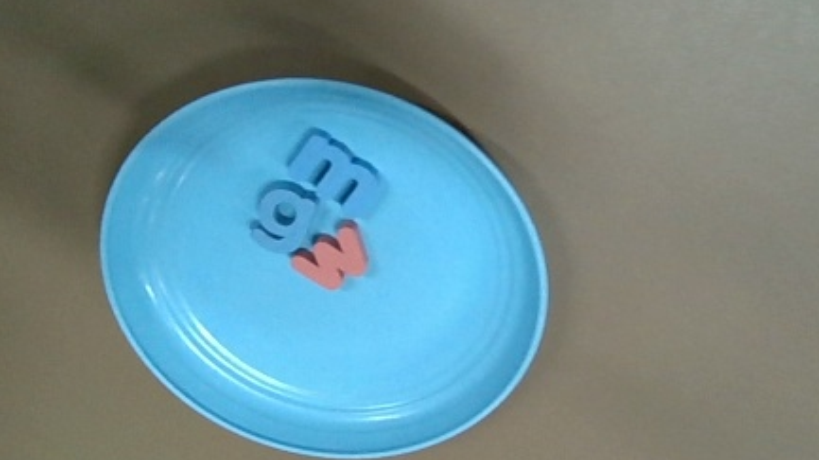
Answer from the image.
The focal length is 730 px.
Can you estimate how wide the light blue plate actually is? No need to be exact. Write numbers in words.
nineteen centimetres
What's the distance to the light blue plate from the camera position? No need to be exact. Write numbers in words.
thirty-six centimetres
